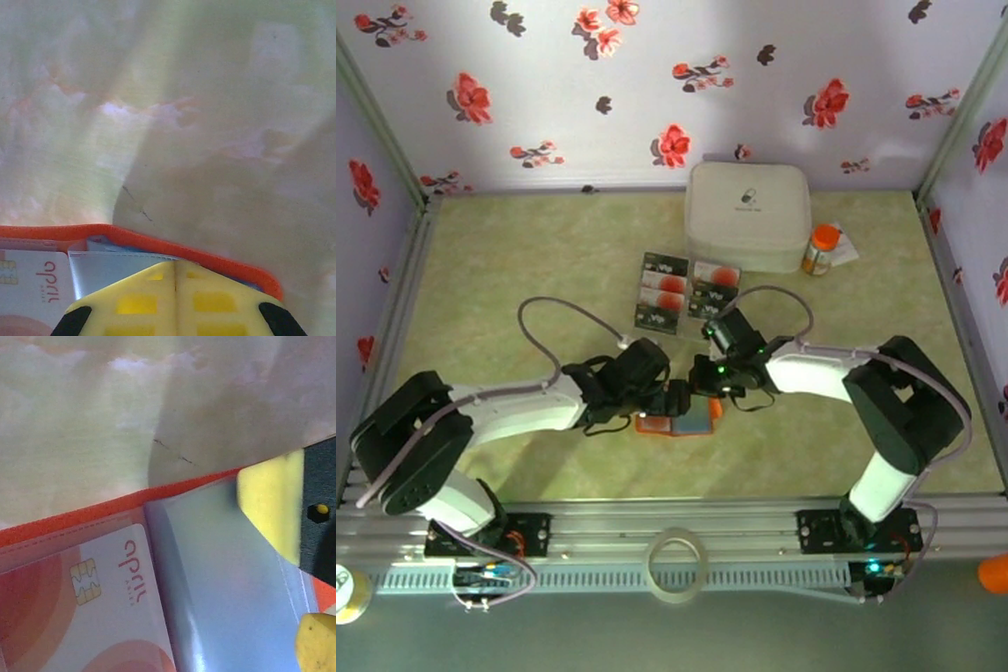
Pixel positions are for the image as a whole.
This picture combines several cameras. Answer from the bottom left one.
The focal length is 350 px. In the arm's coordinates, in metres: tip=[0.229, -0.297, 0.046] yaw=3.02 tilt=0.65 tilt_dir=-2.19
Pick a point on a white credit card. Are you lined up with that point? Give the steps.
White credit card: at (88, 643)
Where the gripper would land, going straight down: (125, 601)
Offset right in the picture ≈ -0.012 m
Offset up in the picture ≈ -0.011 m
Picture right, in the arm's axes = (cos(yaw), sin(yaw)) = (cos(3.02), sin(3.02)) = (-0.993, 0.121)
Picture up, in the arm's axes = (-sin(yaw), cos(yaw)) = (-0.121, -0.993)
Move = offset right × picture right + offset up × picture up = -0.012 × (-0.993, 0.121) + (-0.011) × (-0.121, -0.993) = (0.013, 0.009) m
Goal = tip + move = (0.229, -0.297) + (0.013, 0.009) = (0.242, -0.288) m
Length of the move = √(0.013² + 0.009²) = 0.016 m
Lined up (within 0.02 m)? 0.016 < 0.02, so yes
